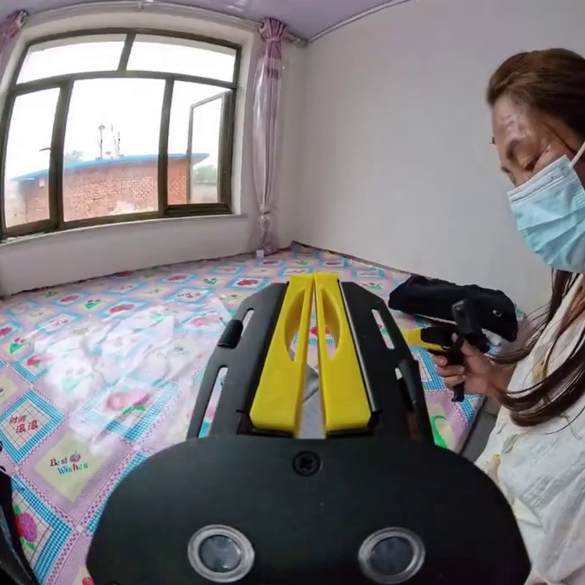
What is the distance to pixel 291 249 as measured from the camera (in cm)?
234.1

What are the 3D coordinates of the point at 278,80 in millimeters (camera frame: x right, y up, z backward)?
(-168, 1817, -1595)

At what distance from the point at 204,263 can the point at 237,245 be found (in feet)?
1.213

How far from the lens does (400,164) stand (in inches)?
52.80

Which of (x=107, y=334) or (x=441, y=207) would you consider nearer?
(x=107, y=334)

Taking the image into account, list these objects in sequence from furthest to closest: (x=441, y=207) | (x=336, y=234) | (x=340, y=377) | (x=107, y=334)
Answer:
(x=336, y=234) > (x=441, y=207) > (x=107, y=334) > (x=340, y=377)

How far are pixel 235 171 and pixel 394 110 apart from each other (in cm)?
135.4

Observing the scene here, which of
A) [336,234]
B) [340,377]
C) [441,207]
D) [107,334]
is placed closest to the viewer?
[340,377]

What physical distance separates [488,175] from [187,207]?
217.1 centimetres

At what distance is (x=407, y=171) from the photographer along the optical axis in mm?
1316

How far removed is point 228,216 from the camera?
1.959 meters

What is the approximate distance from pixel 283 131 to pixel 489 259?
1.904 meters

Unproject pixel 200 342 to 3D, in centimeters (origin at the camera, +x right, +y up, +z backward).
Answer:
(-35.1, -19.1, -87.4)

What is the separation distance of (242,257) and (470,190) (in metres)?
1.807

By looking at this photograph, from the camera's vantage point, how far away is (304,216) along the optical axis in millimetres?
2142

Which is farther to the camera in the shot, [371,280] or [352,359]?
[371,280]

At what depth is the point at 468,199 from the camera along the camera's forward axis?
1.073 m

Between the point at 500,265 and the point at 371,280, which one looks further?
the point at 371,280

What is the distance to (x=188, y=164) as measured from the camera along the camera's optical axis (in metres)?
1.772

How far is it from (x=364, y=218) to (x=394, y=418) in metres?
1.794

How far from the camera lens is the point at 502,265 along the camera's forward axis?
1.002 m

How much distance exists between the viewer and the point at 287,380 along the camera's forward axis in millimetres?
75

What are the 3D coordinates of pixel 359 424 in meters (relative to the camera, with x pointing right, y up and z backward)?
(0.018, -0.039, -0.062)
